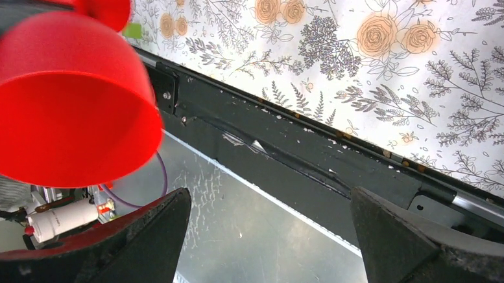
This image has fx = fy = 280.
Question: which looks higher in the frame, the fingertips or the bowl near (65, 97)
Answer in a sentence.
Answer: The bowl near (65, 97) is higher in the frame.

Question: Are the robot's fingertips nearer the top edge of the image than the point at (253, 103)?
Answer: No.

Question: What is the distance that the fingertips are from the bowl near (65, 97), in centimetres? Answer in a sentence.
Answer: Right now, the bowl near (65, 97) is 13.8 cm from the gripper tips.

